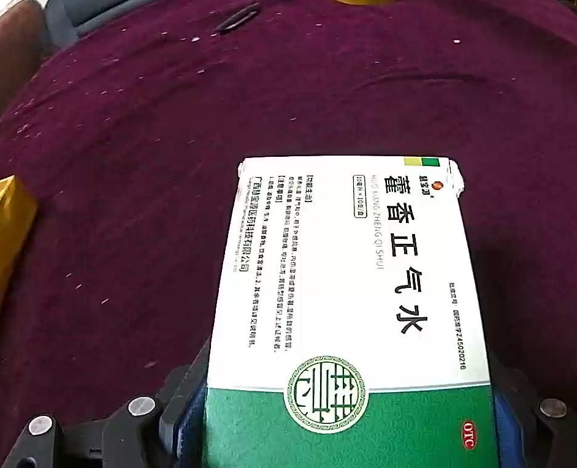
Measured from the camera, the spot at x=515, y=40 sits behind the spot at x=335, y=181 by 13.4 cm.
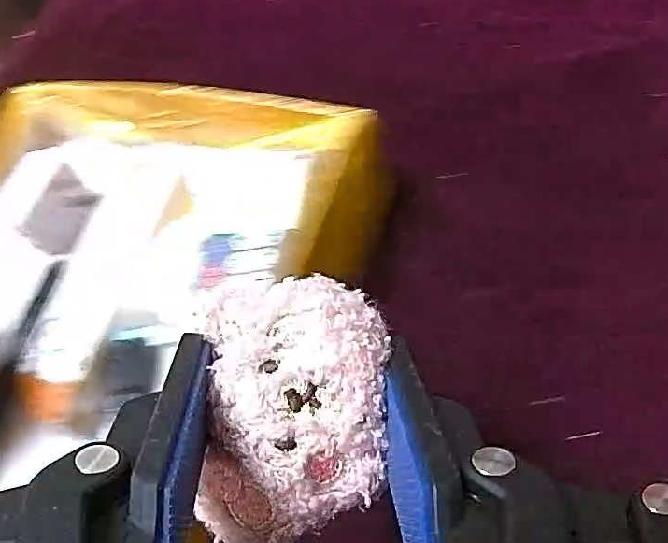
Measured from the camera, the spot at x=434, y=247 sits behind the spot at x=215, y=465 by 12.3 cm.
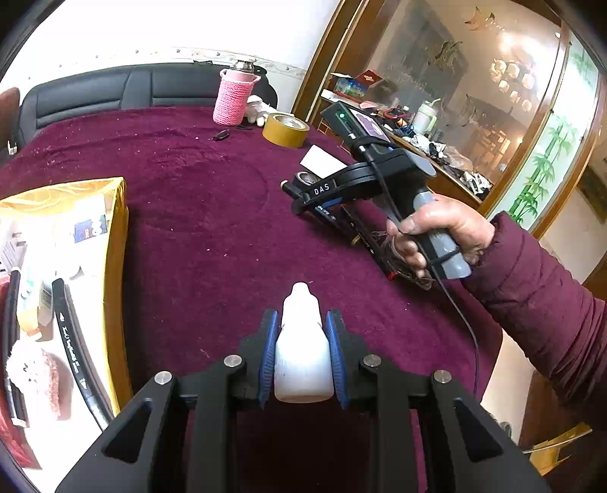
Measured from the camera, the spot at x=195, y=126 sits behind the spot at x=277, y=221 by 14.1 cm.
